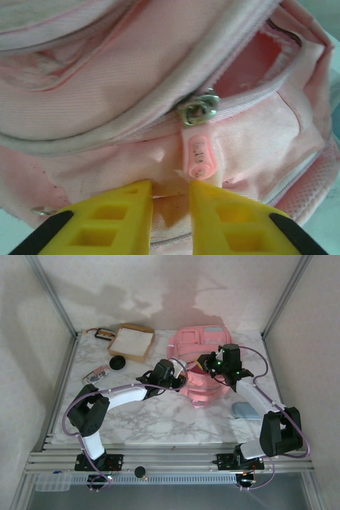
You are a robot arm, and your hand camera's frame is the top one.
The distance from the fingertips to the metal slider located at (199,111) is 1.6 in.
